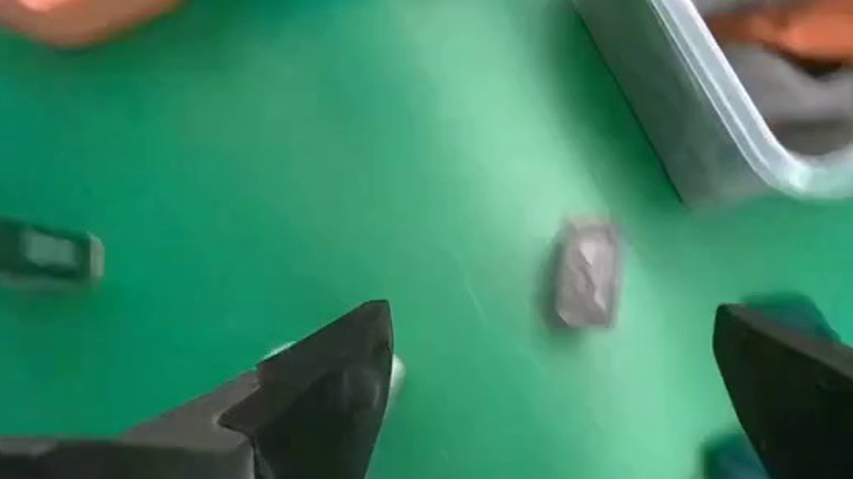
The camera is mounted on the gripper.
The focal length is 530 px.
the small grey tin length: 2in
